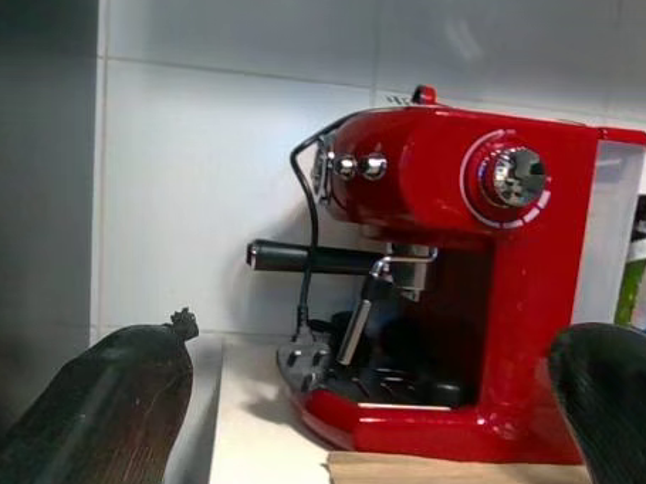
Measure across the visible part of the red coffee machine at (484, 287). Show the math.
True size ≈ 30.6 cm
Endpoints: (257, 241), (613, 314)
Size in the image = sqrt((613 - 257)^2 + (314 - 241)^2) = 363 px
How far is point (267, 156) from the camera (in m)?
0.625
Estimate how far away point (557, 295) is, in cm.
45.6
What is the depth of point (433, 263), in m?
0.523
